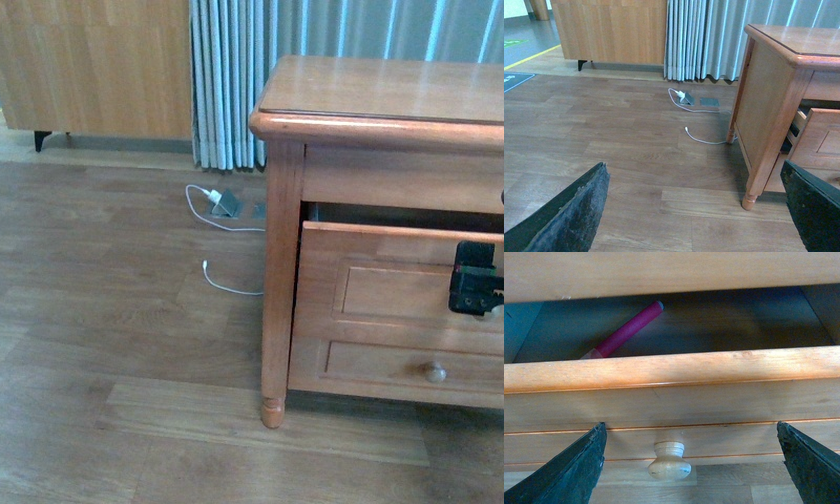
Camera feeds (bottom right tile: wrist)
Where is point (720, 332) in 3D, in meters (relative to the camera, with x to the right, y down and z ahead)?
(0.051, -0.052, 0.222)

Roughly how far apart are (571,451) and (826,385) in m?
0.096

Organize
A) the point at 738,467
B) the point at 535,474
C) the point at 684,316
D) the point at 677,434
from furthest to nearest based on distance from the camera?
the point at 738,467 → the point at 684,316 → the point at 677,434 → the point at 535,474

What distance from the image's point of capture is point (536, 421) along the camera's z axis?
3.59 inches

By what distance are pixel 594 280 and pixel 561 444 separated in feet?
0.285

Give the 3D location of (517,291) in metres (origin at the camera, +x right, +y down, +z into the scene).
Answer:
(-0.067, -0.038, 0.089)

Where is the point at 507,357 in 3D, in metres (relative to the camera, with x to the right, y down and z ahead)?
(-0.171, -0.024, 0.214)

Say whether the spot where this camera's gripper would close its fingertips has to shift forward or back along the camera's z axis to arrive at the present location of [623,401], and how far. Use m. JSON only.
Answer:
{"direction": "back", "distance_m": 0.020}

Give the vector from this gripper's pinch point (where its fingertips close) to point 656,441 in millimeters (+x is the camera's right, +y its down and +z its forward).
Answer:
(-17, 12, 16)

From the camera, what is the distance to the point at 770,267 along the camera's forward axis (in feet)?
0.272

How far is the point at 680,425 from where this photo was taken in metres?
0.100

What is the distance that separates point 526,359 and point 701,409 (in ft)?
0.719

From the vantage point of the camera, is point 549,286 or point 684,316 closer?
point 549,286

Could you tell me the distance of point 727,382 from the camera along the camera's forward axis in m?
0.070

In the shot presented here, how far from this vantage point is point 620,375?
72 millimetres

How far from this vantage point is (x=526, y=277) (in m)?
0.084

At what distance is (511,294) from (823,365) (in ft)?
0.417

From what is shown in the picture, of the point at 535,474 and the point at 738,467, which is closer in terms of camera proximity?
the point at 535,474

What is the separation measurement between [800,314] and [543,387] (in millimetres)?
252

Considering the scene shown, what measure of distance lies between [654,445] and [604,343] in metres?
0.131

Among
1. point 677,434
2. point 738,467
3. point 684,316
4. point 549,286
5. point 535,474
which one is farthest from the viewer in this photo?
point 738,467

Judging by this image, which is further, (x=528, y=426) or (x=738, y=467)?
(x=738, y=467)

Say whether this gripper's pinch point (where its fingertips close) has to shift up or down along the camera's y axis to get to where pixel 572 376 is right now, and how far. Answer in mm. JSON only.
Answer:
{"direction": "up", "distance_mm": 24}

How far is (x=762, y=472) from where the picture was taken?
1.362ft

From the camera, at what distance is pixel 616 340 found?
21.3cm

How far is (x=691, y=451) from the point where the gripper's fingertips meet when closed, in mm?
37

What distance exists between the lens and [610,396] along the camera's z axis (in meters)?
0.078
